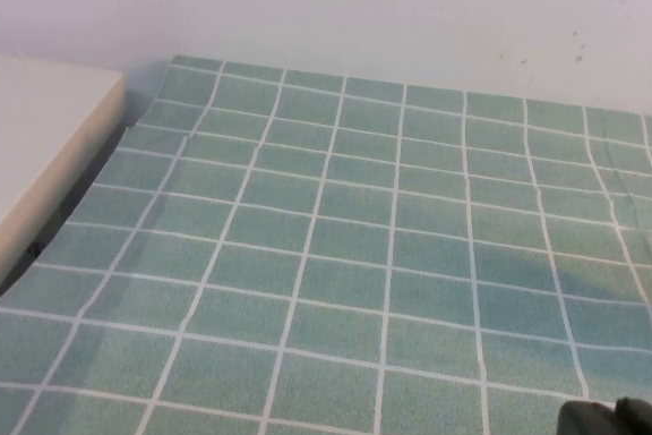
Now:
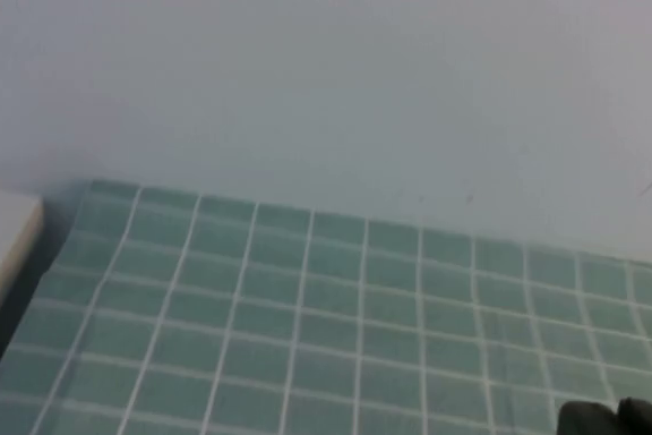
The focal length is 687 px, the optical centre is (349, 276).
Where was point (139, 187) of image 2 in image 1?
[223, 62]
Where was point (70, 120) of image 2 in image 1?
out of view
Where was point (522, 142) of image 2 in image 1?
out of view
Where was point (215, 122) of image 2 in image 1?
out of view
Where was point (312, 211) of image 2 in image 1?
[405, 84]
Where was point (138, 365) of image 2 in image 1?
[230, 203]
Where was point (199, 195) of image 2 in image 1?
[285, 70]
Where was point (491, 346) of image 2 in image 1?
[617, 198]
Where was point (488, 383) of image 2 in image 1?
[619, 228]
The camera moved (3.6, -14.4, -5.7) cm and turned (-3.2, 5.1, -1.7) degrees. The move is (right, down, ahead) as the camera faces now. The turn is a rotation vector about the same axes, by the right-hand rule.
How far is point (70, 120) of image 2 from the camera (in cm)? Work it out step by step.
In image 1: out of view, so can't triangulate
Estimated depth ≈ 61.4 cm
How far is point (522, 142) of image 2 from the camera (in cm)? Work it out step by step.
In image 1: out of view, so can't triangulate
Estimated depth ≈ 61.3 cm
